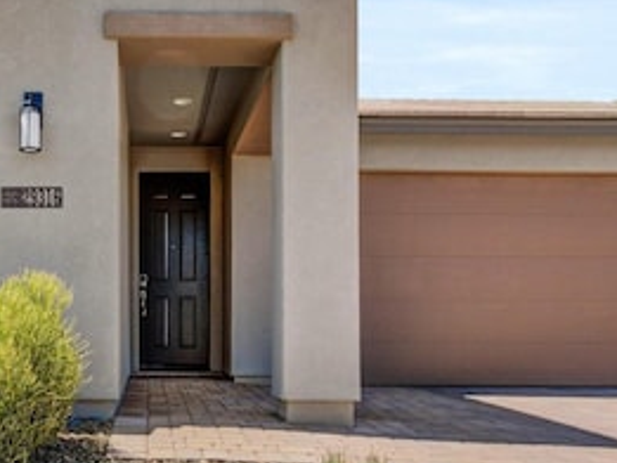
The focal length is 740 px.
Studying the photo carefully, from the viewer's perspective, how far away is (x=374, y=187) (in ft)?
30.8

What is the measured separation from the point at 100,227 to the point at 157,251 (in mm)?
4148

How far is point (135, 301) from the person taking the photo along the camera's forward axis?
9210mm

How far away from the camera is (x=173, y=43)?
6.02 meters

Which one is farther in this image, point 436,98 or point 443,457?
point 436,98

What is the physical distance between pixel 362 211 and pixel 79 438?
213 inches

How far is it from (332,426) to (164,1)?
358cm

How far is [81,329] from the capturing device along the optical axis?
18.0ft

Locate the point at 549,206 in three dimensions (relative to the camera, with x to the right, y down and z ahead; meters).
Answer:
(2.80, -0.24, 9.86)

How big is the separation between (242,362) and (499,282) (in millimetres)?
3263

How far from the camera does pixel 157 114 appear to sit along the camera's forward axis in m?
8.27

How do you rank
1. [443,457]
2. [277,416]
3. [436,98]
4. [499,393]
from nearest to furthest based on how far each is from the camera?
1. [443,457]
2. [277,416]
3. [499,393]
4. [436,98]

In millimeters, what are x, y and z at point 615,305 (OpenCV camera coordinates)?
(3597, 963, 9871)

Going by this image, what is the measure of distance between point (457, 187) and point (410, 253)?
1.00m

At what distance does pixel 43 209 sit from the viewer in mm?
5505

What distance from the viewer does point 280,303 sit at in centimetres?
589

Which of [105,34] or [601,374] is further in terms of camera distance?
[601,374]

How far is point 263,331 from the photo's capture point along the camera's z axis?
891 centimetres

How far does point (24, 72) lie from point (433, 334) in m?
5.80

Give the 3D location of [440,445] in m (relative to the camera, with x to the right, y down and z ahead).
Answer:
(0.90, 1.51, 5.35)

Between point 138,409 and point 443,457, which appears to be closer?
point 443,457

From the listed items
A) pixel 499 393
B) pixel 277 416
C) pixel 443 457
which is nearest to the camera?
pixel 443 457

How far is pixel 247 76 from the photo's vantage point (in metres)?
7.21
